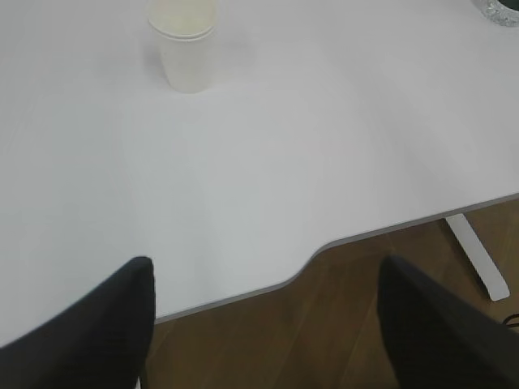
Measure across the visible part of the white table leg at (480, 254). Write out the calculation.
Real span ≈ 6.3 cm
Edge pixels: (469, 261), (487, 251)
Apparent span = sqrt((487 - 469)^2 + (261 - 251)^2) = 21 px
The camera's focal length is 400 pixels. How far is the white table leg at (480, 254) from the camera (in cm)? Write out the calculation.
Distance = focal length * real span / apparent span = 400 * 6.3 / 21 = 120.0 cm
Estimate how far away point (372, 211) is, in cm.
40.3
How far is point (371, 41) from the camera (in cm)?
54.1
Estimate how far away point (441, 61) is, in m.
0.53
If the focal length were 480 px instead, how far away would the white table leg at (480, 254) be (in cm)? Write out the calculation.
Distance = focal length * real span / apparent span = 480 * 6.3 / 21 = 144.0 cm
